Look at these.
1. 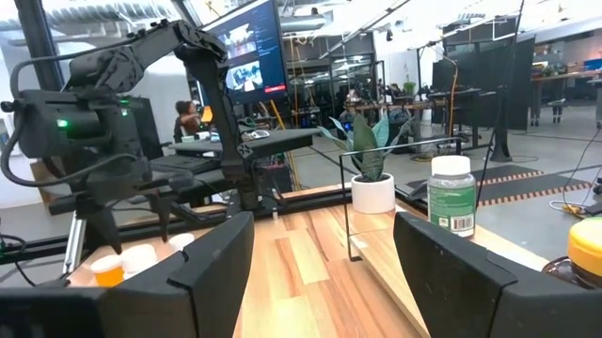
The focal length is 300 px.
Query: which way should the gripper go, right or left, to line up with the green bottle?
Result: right
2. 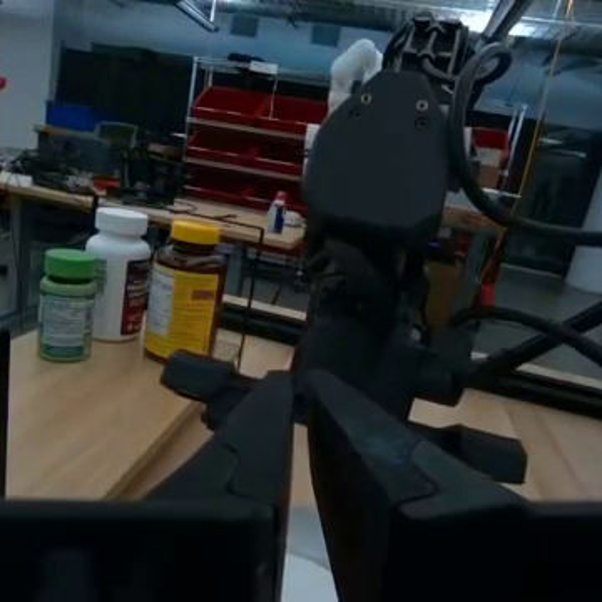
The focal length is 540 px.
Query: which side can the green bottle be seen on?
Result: left
